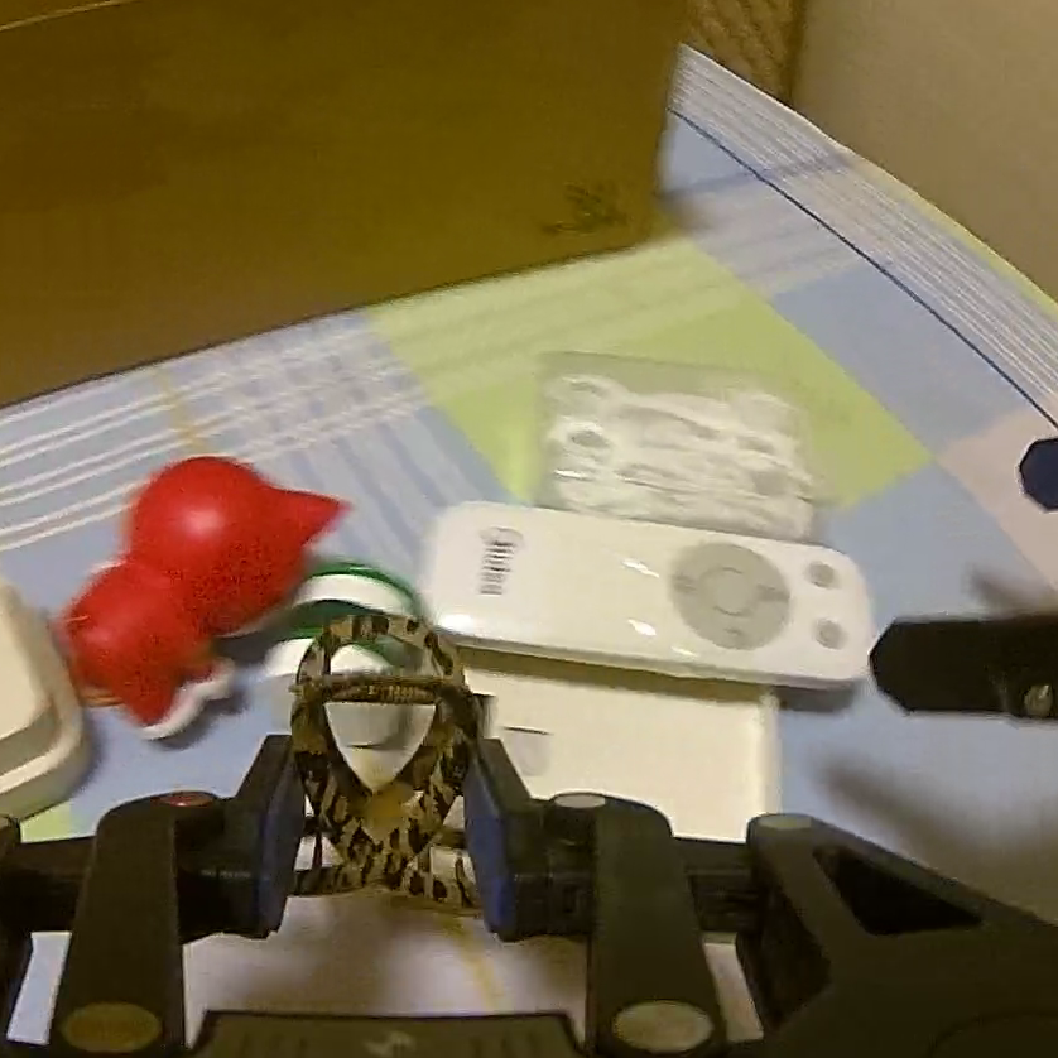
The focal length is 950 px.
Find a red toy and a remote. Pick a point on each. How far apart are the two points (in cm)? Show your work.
Red toy: at (212, 538), depth ≈ 21.4 cm
Remote: at (676, 600), depth ≈ 22.1 cm
Gap across the image ≈ 11.1 cm
Depth gap = 22.1 − 21.4 = 0.7 cm
Total distance = √(gap across the image² + depth gap²) = √(11.1² + 0.7²) = 11.1 cm
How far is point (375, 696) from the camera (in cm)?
14.7
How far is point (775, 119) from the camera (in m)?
0.45
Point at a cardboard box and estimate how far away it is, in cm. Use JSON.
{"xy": [3, 144], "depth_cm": 22.2}
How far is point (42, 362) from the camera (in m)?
0.29
